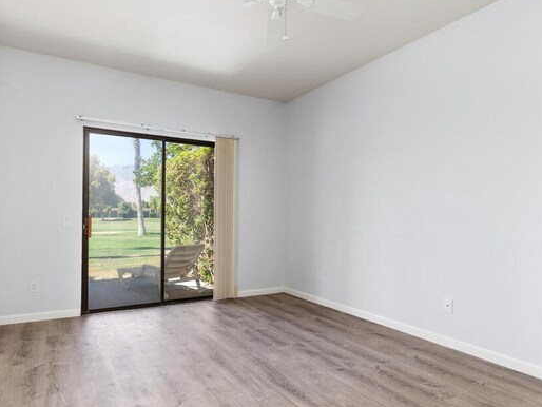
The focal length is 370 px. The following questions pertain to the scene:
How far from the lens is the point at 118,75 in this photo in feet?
14.0

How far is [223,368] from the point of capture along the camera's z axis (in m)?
2.62

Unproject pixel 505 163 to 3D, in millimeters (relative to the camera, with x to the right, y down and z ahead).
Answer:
(1769, -293, 2915)

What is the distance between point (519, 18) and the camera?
290 centimetres

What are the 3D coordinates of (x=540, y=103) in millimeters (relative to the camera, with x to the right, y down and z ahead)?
(1892, -696, 2753)

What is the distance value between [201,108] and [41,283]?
9.18 feet

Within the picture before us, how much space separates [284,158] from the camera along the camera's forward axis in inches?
215

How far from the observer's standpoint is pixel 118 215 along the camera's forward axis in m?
4.21

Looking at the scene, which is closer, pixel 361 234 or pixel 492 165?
pixel 492 165

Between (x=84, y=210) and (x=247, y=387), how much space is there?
9.13 feet

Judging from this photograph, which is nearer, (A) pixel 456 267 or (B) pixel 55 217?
(A) pixel 456 267

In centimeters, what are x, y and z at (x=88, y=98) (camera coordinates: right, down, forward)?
(-204, -116, 406)

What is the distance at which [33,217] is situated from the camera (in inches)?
146

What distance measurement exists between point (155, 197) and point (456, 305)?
11.1 ft

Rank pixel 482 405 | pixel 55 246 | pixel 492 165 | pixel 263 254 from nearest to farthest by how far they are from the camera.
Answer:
pixel 482 405 → pixel 492 165 → pixel 55 246 → pixel 263 254

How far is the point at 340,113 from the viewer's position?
4533 mm

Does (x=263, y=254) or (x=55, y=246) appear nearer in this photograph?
(x=55, y=246)

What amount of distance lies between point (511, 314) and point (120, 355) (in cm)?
300

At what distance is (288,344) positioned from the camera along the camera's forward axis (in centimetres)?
319

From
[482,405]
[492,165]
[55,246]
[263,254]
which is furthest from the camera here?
[263,254]

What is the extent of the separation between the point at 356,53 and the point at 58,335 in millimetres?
4000

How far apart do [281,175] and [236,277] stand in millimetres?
1616

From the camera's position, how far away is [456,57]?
10.8ft
